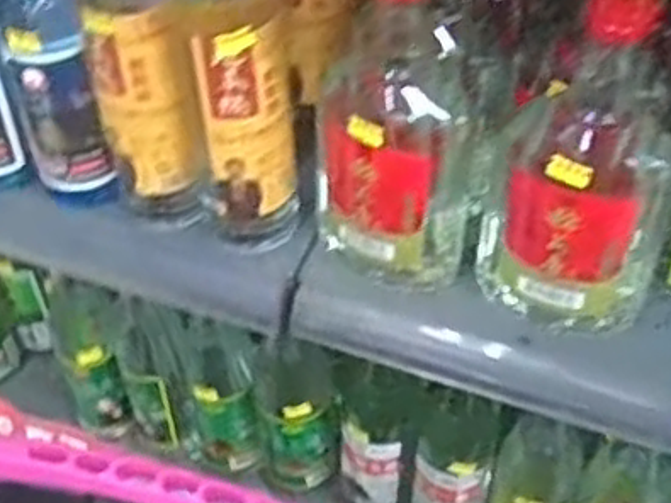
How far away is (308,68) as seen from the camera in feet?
2.335

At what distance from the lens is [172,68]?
0.623 meters

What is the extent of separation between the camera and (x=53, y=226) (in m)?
0.770

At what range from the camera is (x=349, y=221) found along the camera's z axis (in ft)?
2.148

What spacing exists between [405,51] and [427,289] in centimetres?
18.5

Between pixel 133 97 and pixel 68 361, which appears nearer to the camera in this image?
pixel 133 97

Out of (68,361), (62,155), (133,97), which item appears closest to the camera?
(133,97)

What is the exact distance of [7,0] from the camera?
0.628 meters

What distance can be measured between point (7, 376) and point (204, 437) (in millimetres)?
247

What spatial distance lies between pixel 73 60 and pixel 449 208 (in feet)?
0.841

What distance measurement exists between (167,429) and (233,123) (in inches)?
15.29

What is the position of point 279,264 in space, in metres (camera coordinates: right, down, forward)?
(-0.039, 0.009, 0.719)

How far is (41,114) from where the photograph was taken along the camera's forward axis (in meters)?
0.676

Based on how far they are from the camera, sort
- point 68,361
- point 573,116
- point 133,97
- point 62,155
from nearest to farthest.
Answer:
point 573,116, point 133,97, point 62,155, point 68,361

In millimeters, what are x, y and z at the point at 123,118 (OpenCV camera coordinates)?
(-133, -83, 644)

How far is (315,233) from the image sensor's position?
0.705 m

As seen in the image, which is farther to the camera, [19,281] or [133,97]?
[19,281]

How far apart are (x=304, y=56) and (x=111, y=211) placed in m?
0.174

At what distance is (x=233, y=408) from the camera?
0.874 meters

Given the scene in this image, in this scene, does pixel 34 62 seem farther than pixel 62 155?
No

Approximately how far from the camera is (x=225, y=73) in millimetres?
591

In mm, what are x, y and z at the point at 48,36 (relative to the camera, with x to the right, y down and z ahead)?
(-178, -133, 636)

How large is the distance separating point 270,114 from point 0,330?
51.3 centimetres
